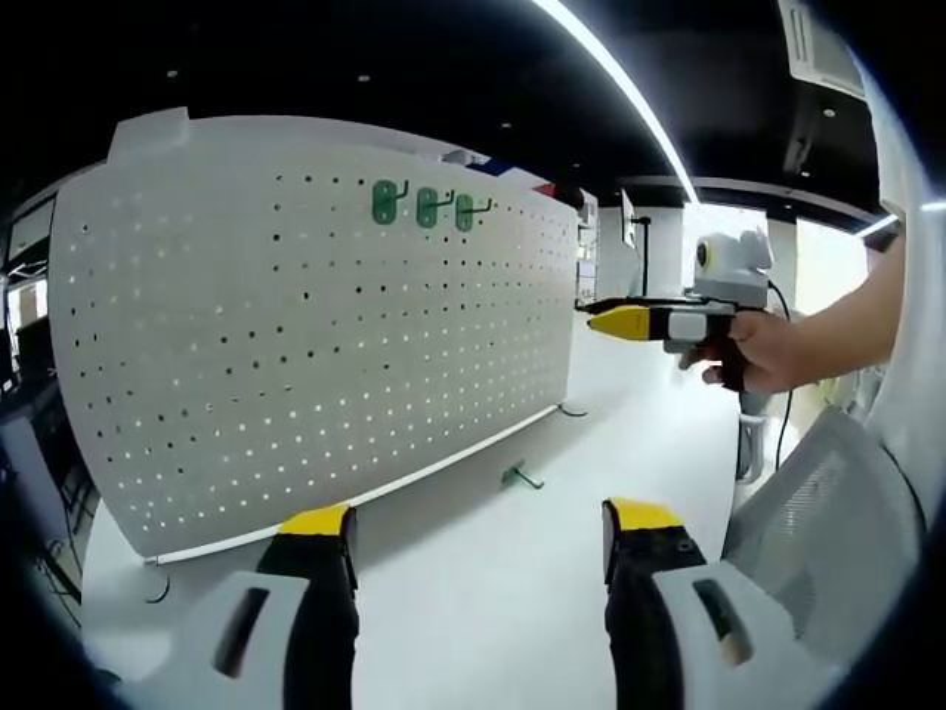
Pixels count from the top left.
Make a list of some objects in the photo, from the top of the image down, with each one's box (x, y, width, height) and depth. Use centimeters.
- green hook: [372, 180, 37, 45], 26.2 cm
- green hook: [417, 188, 38, 40], 29.7 cm
- green hook: [501, 460, 44, 30], 37.9 cm

